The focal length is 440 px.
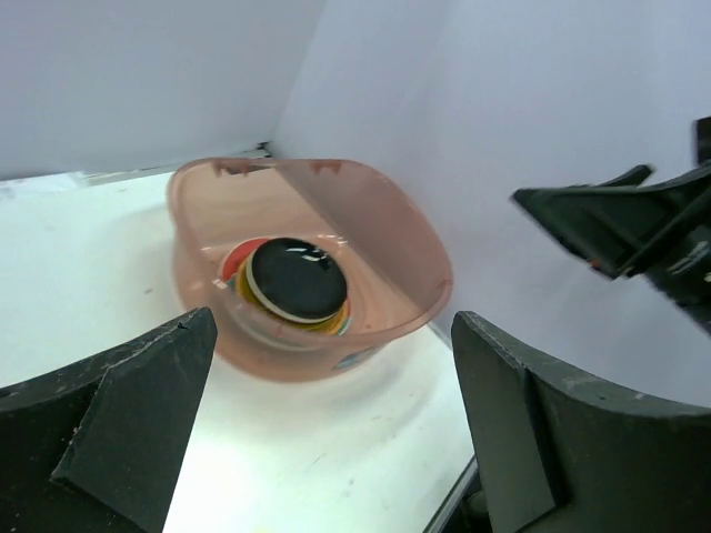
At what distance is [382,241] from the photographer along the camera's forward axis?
32.30 inches

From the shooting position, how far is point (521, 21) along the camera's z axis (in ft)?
2.03

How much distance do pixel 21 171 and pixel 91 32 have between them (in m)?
0.24

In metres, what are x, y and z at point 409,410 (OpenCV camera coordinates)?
(0.096, 0.215, 0.672)

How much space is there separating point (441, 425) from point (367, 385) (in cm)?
13.5

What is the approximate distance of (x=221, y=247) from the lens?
0.72 meters

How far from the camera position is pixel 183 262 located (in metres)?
0.66

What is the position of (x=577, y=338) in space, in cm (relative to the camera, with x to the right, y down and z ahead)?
(38.4, 11.2, 72.2)

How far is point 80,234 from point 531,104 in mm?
687

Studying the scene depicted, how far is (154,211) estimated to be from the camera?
70.7 cm

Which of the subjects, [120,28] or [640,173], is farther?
[120,28]

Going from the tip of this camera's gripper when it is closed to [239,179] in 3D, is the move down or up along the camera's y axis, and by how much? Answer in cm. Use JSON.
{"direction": "up", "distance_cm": 15.4}

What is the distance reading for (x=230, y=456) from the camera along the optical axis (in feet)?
1.69

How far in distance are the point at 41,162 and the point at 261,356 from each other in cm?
45.2

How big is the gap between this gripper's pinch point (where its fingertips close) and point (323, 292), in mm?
505

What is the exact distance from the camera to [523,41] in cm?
62.6

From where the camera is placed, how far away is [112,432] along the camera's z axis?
88 millimetres

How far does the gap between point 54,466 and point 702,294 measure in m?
0.41

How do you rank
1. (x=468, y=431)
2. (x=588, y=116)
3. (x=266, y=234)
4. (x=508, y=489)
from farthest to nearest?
(x=266, y=234) → (x=468, y=431) → (x=588, y=116) → (x=508, y=489)

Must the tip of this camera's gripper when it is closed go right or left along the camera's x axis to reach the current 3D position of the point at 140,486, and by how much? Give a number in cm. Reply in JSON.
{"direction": "left", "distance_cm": 4.2}

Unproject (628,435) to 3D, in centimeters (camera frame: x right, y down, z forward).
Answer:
(3.6, 2.1, 5.5)

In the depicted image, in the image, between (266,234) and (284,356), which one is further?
(266,234)

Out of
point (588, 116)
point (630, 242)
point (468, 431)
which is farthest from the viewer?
point (468, 431)

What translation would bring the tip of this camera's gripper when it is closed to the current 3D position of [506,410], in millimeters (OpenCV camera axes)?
(41, 15, -51)

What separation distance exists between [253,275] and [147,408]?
51.7 centimetres

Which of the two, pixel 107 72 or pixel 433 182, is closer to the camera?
pixel 107 72

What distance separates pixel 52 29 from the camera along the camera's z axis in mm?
538
